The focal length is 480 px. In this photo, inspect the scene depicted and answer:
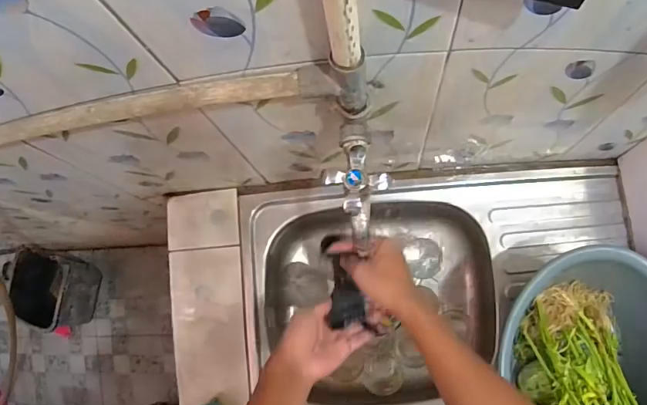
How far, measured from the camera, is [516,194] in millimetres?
743

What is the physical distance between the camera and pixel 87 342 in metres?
1.463

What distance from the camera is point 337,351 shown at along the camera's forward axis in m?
0.567

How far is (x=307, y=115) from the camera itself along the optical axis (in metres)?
0.533

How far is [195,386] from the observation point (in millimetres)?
737

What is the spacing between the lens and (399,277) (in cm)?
53.6

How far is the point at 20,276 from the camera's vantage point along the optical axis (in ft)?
4.575

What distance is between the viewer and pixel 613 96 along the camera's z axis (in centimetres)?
48.2

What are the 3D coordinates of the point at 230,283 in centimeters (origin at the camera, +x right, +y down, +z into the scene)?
(-15.3, 13.4, 76.6)

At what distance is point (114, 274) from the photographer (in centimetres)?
154.5
